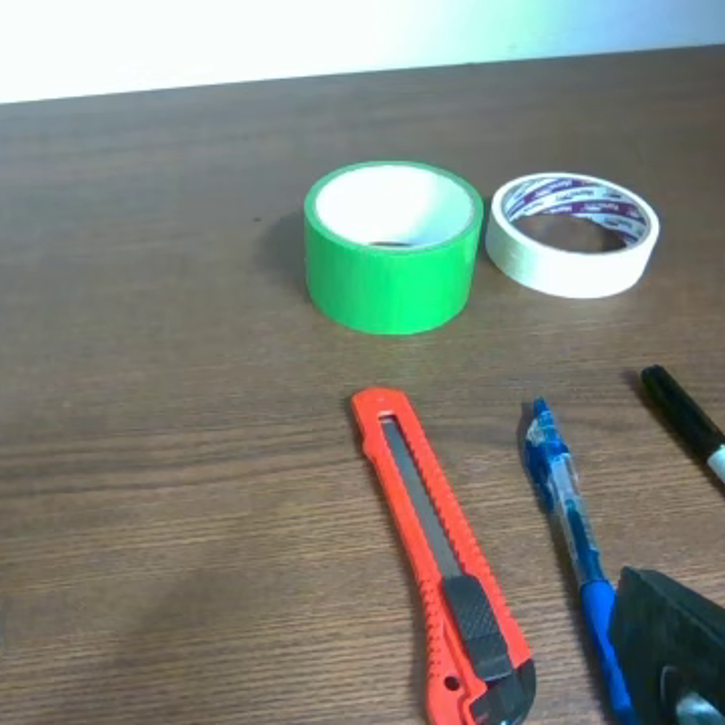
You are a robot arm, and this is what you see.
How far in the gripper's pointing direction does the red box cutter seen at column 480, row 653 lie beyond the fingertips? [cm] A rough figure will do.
Around 8 centimeters
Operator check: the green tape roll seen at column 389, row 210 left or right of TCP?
Right
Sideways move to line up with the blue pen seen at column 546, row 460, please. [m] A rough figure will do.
0.10 meters to the right
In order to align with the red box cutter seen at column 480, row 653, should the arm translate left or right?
Right
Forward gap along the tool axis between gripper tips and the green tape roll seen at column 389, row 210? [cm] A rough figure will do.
Around 30 centimeters
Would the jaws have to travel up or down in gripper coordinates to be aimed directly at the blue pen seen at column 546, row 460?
Down
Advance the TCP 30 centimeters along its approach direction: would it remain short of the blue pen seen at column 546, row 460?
No
